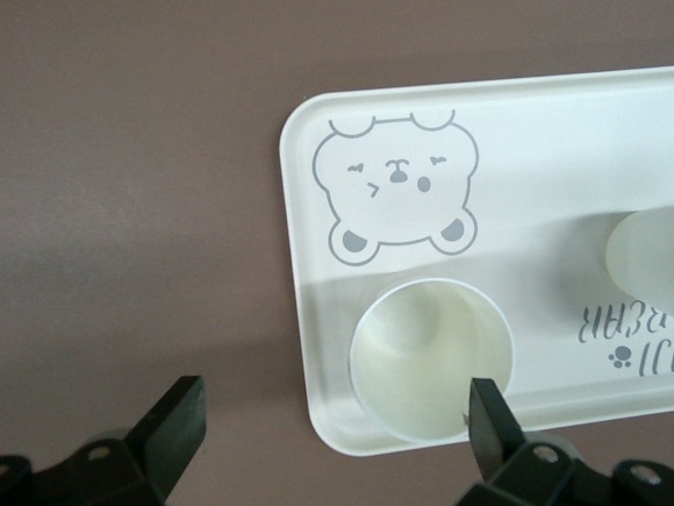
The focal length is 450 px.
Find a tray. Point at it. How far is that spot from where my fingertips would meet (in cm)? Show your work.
Where the fingertips would meet: pixel (336, 402), depth ≈ 16.4 cm
Tray: pixel (517, 173), depth ≈ 28.6 cm
Forward = object depth − fingertip depth = 28.6 − 16.4 = 12.2 cm
Right of the fingertips ≈ 10.7 cm
Down from the fingertips ≈ -9.9 cm
Distance = √(forward² + right² + down²) = √(12.2² + 10.7² + (-9.9)²) = 19.0 cm
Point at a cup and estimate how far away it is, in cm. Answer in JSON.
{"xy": [432, 336], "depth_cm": 28.6}
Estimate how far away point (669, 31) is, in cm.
29.1
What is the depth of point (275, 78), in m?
0.273
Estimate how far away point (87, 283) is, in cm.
27.1
